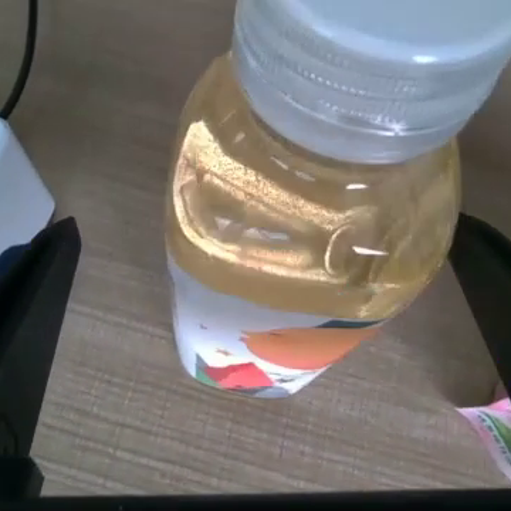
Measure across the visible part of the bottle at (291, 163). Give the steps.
Actual size ≈ 5.7 cm
Edge pixels: (181, 123), (455, 223)
Size in pixels = √((455 - 181)² + (223 - 123)²) = 292 px
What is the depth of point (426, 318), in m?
0.224
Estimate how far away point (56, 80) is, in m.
0.273
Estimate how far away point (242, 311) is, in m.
0.100
